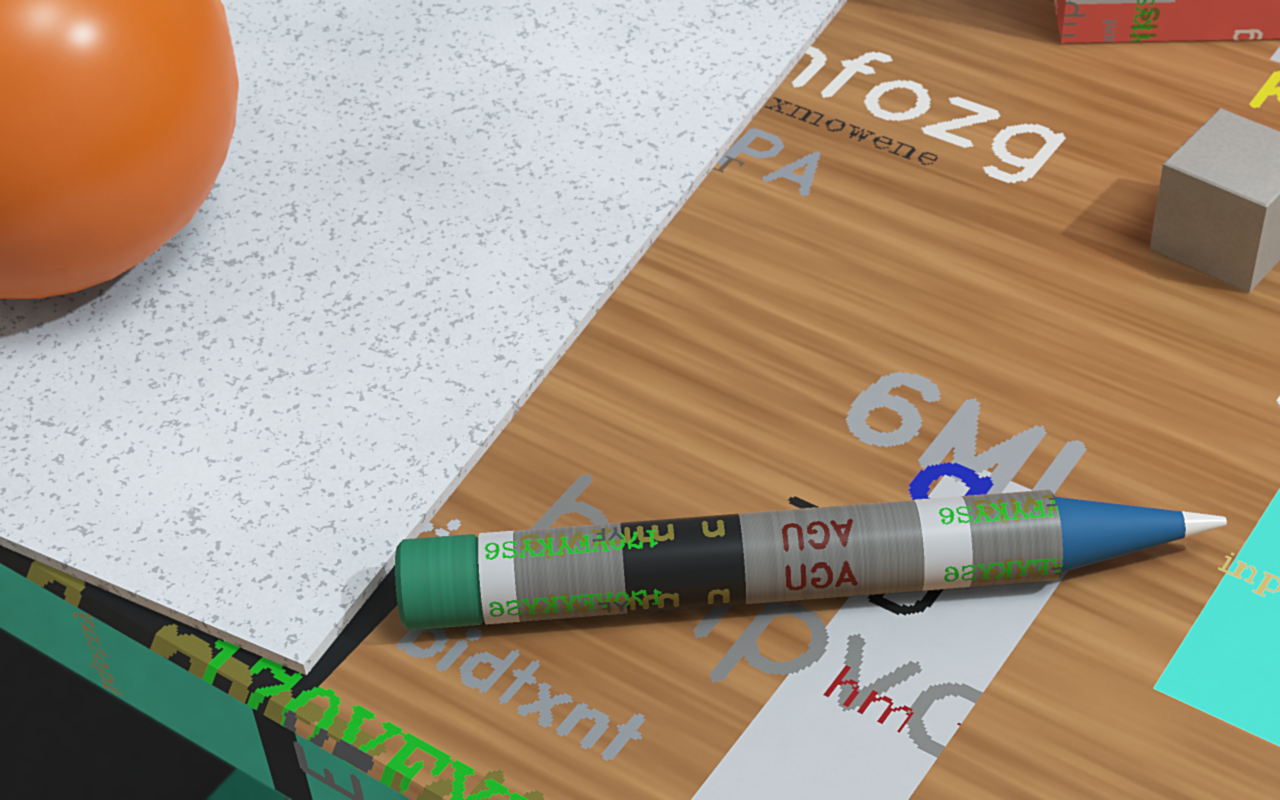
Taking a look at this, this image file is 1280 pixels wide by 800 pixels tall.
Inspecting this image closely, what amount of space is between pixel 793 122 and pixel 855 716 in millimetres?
156

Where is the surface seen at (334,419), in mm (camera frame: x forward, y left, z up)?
(390, 56, -4)

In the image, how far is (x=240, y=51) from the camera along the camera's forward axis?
0.475 meters

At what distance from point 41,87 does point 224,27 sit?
0.046m

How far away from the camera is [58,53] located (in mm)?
367

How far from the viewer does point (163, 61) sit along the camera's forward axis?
0.380m

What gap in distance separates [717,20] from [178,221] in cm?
13.7

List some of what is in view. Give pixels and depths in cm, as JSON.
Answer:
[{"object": "cube", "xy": [1222, 201], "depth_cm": 39.8}]

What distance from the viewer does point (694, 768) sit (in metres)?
0.334

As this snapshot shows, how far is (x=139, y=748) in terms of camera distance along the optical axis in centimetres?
137.1

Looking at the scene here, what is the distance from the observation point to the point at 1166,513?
1.160ft

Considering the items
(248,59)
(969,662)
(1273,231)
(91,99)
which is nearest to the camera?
(969,662)

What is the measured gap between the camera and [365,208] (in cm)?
43.3

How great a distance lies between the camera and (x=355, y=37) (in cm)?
47.7

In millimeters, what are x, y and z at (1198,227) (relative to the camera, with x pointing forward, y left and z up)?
(405, -106, 33)

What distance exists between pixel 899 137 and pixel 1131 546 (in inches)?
4.96

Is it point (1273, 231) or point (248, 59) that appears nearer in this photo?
point (1273, 231)
